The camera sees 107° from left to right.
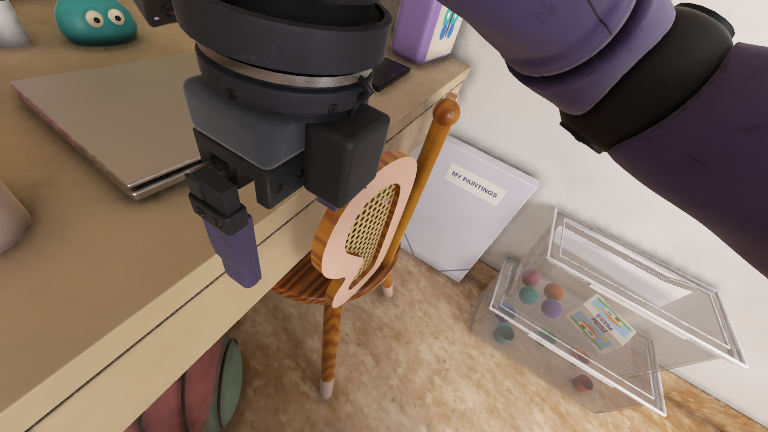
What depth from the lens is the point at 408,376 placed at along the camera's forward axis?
1013mm

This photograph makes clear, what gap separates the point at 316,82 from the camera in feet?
0.298

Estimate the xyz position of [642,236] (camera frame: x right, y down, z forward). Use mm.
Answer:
(801, 64, 894)

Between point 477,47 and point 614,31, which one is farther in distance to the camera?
point 477,47

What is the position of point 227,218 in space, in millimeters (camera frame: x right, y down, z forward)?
(-61, 1, 112)

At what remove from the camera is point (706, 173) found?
13.3 cm

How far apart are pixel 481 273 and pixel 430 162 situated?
0.967 m

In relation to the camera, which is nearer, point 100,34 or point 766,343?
point 100,34

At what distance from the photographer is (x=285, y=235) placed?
1.271 feet

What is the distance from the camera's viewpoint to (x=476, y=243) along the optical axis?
3.750ft

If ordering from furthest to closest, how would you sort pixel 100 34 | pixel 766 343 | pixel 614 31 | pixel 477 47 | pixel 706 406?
pixel 706 406
pixel 766 343
pixel 477 47
pixel 100 34
pixel 614 31

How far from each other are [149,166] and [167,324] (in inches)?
6.41

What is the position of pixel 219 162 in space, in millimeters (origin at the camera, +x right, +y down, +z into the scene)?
(-66, -22, 116)

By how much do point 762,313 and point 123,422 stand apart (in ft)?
4.889

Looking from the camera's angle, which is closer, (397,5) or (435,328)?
(397,5)

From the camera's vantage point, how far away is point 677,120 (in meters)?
0.148

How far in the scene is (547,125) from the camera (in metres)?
0.851

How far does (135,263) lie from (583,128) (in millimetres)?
372

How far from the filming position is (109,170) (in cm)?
29.0

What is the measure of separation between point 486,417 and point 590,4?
118.9cm

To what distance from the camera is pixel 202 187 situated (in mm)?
109

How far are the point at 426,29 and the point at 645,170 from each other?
67.1 centimetres

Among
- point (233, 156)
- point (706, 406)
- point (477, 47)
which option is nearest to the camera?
point (233, 156)
